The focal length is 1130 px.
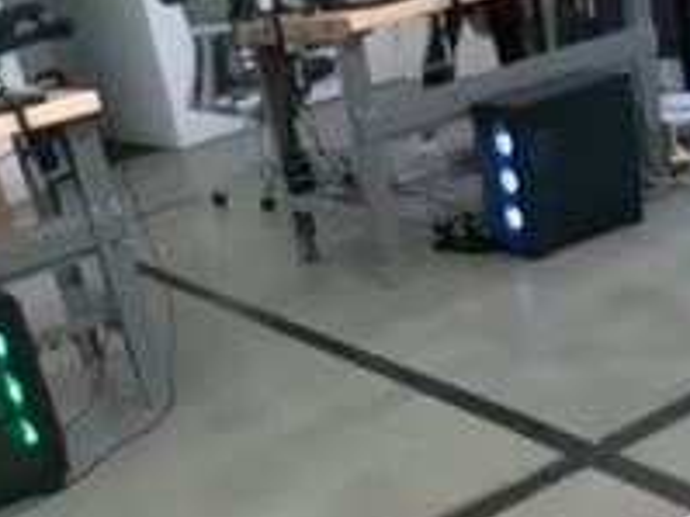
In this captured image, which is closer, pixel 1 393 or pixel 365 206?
pixel 1 393

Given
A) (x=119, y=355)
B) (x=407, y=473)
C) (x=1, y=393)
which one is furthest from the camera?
(x=119, y=355)

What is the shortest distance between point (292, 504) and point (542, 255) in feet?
5.282

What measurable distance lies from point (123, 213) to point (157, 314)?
88.0cm

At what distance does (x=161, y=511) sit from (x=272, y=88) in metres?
1.964

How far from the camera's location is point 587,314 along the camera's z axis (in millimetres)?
3116

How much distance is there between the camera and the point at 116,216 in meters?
3.045

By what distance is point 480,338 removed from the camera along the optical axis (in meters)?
3.104

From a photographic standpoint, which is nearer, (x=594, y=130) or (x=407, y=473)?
(x=407, y=473)

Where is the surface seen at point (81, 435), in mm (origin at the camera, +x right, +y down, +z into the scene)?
(-716, 484, 3019)

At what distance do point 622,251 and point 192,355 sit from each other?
1381 millimetres

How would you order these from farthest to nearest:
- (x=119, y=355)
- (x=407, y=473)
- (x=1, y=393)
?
(x=119, y=355) → (x=1, y=393) → (x=407, y=473)

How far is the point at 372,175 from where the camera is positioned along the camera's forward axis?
3.657 meters

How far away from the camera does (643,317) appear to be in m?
3.000

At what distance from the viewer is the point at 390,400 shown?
280.5 centimetres

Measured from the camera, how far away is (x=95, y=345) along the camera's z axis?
3.489 meters

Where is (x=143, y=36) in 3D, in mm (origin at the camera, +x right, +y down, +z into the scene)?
(-1087, -1177, 6273)

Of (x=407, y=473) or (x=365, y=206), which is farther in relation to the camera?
(x=365, y=206)

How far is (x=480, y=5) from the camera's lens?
3.737 m

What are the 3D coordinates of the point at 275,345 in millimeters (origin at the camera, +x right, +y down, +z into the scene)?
(-209, 268, 3390)

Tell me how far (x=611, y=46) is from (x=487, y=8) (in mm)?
439

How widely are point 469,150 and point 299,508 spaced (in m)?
2.019

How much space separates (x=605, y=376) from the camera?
2.675 metres
